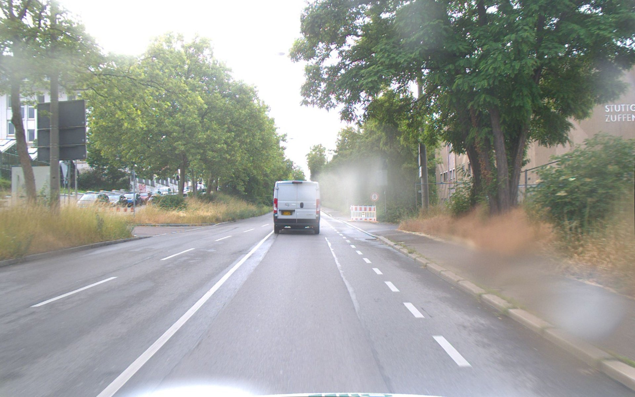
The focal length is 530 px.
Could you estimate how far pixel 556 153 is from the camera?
408 inches

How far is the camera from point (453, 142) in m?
20.0

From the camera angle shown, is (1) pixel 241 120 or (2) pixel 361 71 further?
(1) pixel 241 120

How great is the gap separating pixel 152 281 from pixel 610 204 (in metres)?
8.45

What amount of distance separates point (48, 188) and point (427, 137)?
15.7 meters

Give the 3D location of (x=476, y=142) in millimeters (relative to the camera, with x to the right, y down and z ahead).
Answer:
(4865, -1579, 16866)

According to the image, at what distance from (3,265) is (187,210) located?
2311cm

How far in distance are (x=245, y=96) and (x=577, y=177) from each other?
117 ft

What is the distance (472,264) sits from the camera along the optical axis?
37.3 feet

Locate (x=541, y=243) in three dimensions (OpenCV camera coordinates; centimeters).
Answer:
(482, 101, 1176)

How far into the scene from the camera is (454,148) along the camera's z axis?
20505mm

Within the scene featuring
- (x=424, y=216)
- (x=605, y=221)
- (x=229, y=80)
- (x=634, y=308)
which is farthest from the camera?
(x=229, y=80)

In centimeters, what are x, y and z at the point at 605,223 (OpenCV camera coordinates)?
(472, 44, 890)

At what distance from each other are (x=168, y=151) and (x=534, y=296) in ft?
113

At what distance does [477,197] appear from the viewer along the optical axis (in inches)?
768

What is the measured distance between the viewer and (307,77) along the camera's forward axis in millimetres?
18890

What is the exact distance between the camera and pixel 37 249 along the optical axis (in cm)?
1467

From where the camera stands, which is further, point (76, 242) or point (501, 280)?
point (76, 242)

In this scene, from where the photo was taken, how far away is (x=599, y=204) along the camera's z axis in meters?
9.66

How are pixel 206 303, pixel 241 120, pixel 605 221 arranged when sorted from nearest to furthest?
pixel 206 303, pixel 605 221, pixel 241 120

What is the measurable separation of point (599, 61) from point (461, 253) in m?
8.45

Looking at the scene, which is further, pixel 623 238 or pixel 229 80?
pixel 229 80

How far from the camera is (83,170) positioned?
7641 centimetres
